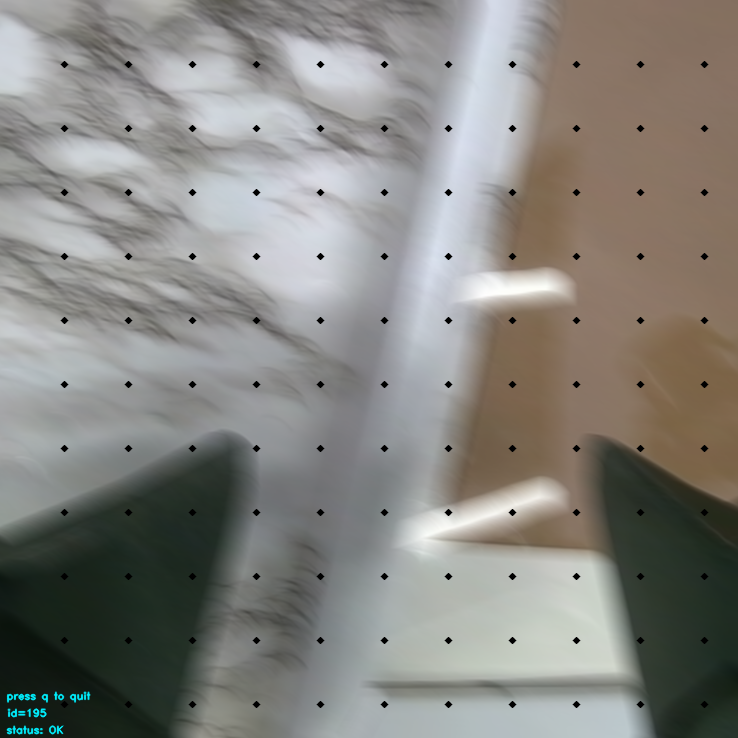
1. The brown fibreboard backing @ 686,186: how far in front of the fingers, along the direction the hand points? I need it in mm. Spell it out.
one hundred thirty-one millimetres
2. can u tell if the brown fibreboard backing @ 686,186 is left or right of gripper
right
